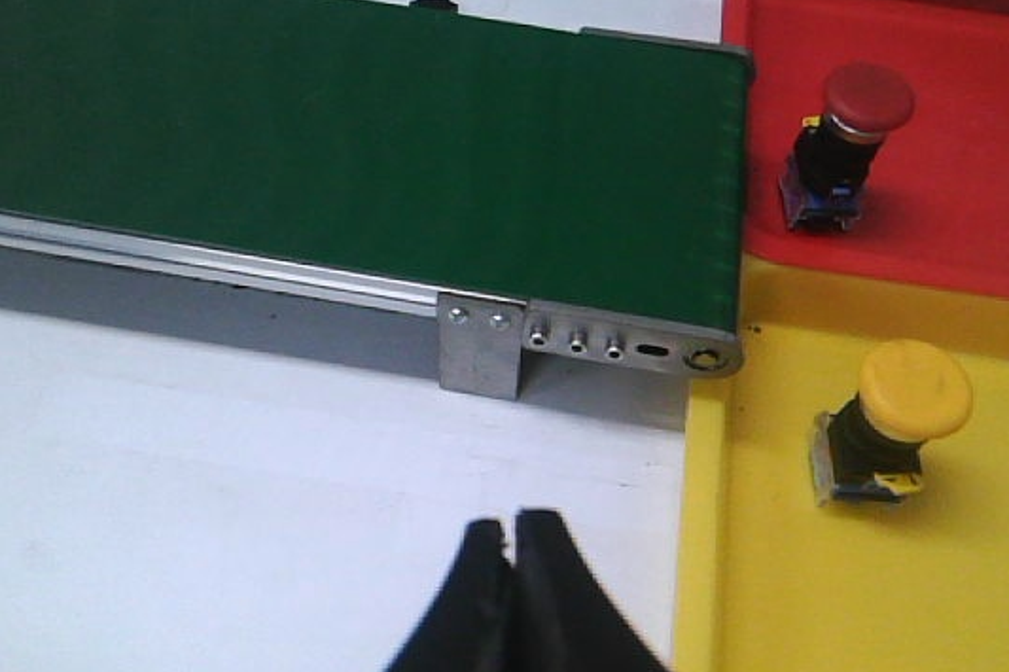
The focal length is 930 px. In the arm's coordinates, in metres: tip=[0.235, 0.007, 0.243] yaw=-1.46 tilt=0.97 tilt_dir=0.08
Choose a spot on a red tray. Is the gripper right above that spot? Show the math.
Red tray: pixel (992, 194)
Spot straight below the gripper: below the picture
Gap right in the picture ≈ 0.246 m
Gap up in the picture ≈ 0.283 m
Picture right, in the arm's axes = (cos(yaw), sin(yaw)) = (cos(-1.46), sin(-1.46)) = (0.111, -0.994)
Picture up, in the arm's axes = (-sin(yaw), cos(yaw)) = (0.994, 0.111)
Move = gap right · picture right + gap up · picture up = 0.246 · (0.111, -0.994) + 0.283 · (0.994, 0.111) = (0.309, -0.213) m
Goal = tip + move = (0.235, 0.007) + (0.309, -0.213) = (0.544, -0.206) m
Distance to move = √(0.309² + (-0.213)²) = 0.375 m
Lined up (within 0.02 m)? 0.375 ≥ 0.02, so no
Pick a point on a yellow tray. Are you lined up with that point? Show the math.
Yellow tray: pixel (913, 654)
Spot straight below the gripper: below the picture
Gap right in the picture ≈ 0.148 m
Gap up in the picture ≈ 0.059 m
Picture right, in the arm's axes = (cos(yaw), sin(yaw)) = (cos(-1.46), sin(-1.46)) = (0.111, -0.994)
Picture up, in the arm's axes = (-sin(yaw), cos(yaw)) = (0.994, 0.111)
Move = gap right · picture right + gap up · picture up = 0.148 · (0.111, -0.994) + 0.059 · (0.994, 0.111) = (0.075, -0.141) m
Goal = tip + move = (0.235, 0.007) + (0.075, -0.141) = (0.310, -0.134) m
Distance to move = √(0.075² + (-0.141)²) = 0.160 m
Lined up (within 0.02 m)? 0.160 ≥ 0.02, so no
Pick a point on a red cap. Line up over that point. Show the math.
Red cap: pixel (871, 99)
Spot straight below the gripper: below the picture
Gap right in the picture ≈ 0.154 m
Gap up in the picture ≈ 0.262 m
Picture right, in the arm's axes = (cos(yaw), sin(yaw)) = (cos(-1.46), sin(-1.46)) = (0.111, -0.994)
Picture up, in the arm's axes = (-sin(yaw), cos(yaw)) = (0.994, 0.111)
Move = gap right · picture right + gap up · picture up = 0.154 · (0.111, -0.994) + 0.262 · (0.994, 0.111) = (0.278, -0.124) m
Goal = tip + move = (0.235, 0.007) + (0.278, -0.124) = (0.513, -0.117) m
Distance to move = √(0.278² + (-0.124)²) = 0.304 m
Already lined up (within 0.02 m)? 0.304 ≥ 0.02, so no
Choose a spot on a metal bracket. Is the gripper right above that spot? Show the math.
Metal bracket: pixel (479, 328)
Spot straight below the gripper: below the picture
Gap right in the picture ≈ -0.010 m
Gap up in the picture ≈ 0.165 m
Picture right, in the arm's axes = (cos(yaw), sin(yaw)) = (cos(-1.46), sin(-1.46)) = (0.111, -0.994)
Picture up, in the arm's axes = (-sin(yaw), cos(yaw)) = (0.994, 0.111)
Move = gap right · picture right + gap up · picture up = -0.010 · (0.111, -0.994) + 0.165 · (0.994, 0.111) = (0.163, 0.028) m
Goal = tip + move = (0.235, 0.007) + (0.163, 0.028) = (0.398, 0.035) m
Distance to move = √(0.163² + 0.028²) = 0.165 m
Lined up (within 0.02 m)? 0.165 ≥ 0.02, so no
